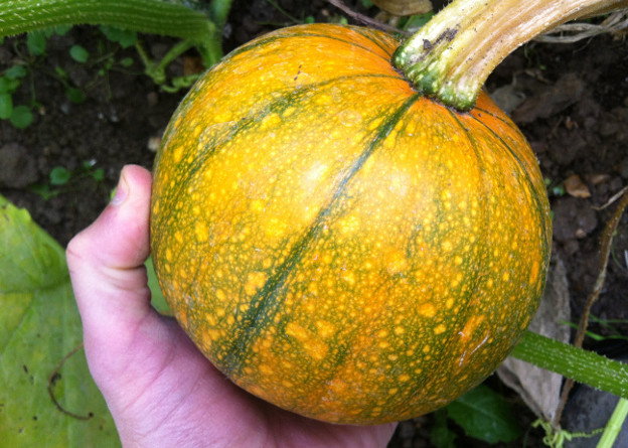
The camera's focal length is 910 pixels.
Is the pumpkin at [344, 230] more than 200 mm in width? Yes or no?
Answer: no
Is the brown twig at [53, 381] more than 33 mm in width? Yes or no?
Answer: no
